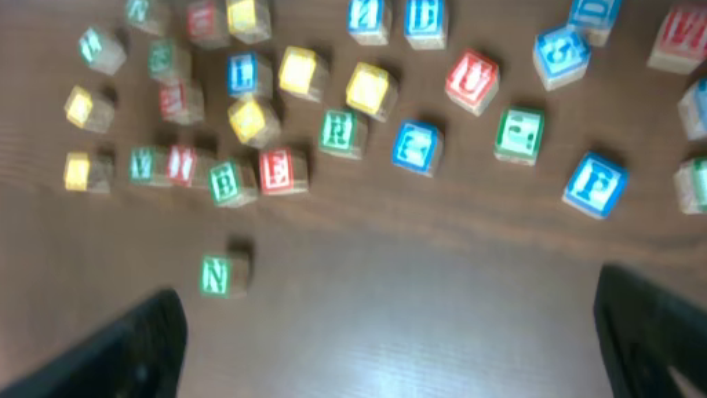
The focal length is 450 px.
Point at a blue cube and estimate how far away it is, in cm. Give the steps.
Position in the image: (416, 150)
Edges: (410, 170), (425, 124)
Apparent size = √((425 - 410)² + (170 - 124)²) = 48 px
Physical size ≈ 3.8 cm
Depth = focal length · physical size / apparent size = 450 · 3.8 / 48 = 35.6 cm
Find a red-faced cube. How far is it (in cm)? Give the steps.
Position in the image: (472, 80)
Edges: (459, 103), (487, 59)
Apparent size = √((487 - 459)² + (103 - 59)²) = 52 px
Physical size ≈ 4.0 cm
Depth = focal length · physical size / apparent size = 450 · 4.0 / 52 = 34.6 cm
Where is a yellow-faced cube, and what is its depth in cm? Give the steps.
Position in the image: (371, 92)
Edges: (351, 80), (394, 101)
Apparent size = √((394 - 351)² + (101 - 80)²) = 48 px
Physical size ≈ 4.1 cm
Depth = focal length · physical size / apparent size = 450 · 4.1 / 48 = 38.4 cm
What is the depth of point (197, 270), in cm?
43.1
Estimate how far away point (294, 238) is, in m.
0.40
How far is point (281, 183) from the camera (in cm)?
38.3
